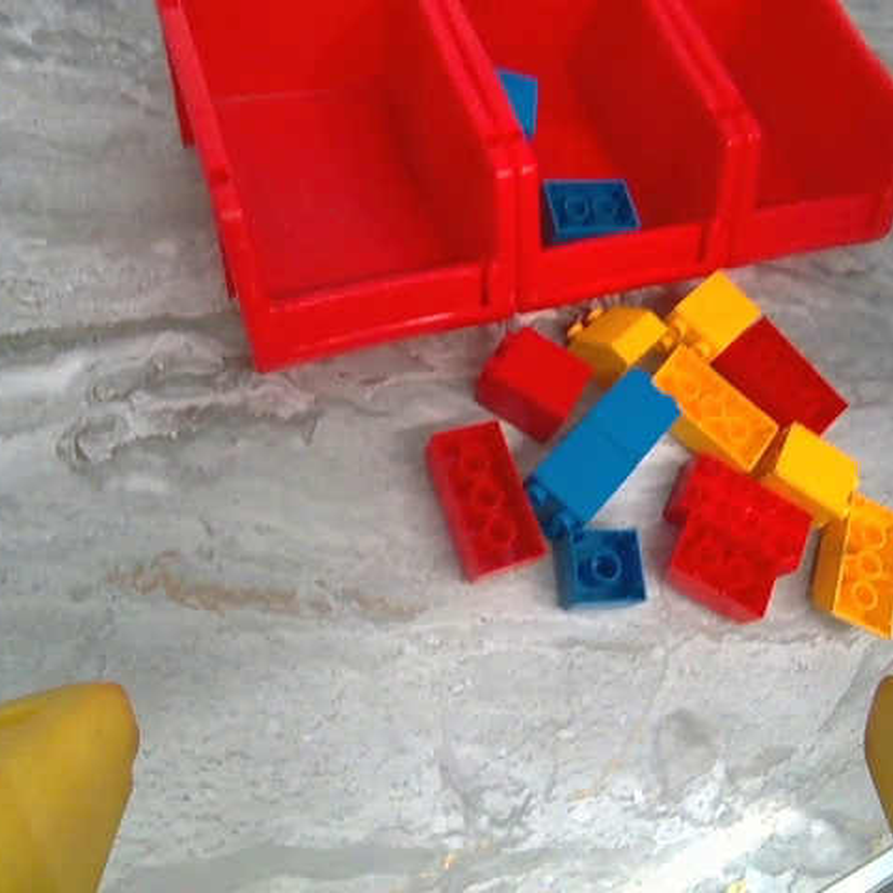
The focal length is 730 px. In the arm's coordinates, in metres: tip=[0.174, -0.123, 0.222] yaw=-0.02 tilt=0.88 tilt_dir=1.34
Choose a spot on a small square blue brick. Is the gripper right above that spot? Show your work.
Small square blue brick: at (599, 568)
Spot straight below the gripper: (364, 749)
Gap right in the picture ≈ 0.097 m
Gap up in the picture ≈ 0.074 m
Picture right, in the arm's axes = (cos(yaw), sin(yaw)) = (cos(-0.02), sin(-0.02)) = (1.000, -0.020)
Picture up, in the arm's axes = (-sin(yaw), cos(yaw)) = (0.020, 1.000)
Move = gap right × picture right + gap up × picture up = 0.097 × (1.000, -0.020) + 0.074 × (0.020, 1.000) = (0.098, 0.072) m
Goal = tip + move = (0.174, -0.123) + (0.098, 0.072) = (0.272, -0.051) m
Length of the move = √(0.098² + 0.072²) = 0.122 m
Lined up (within 0.02 m)? 0.122 ≥ 0.02, so no
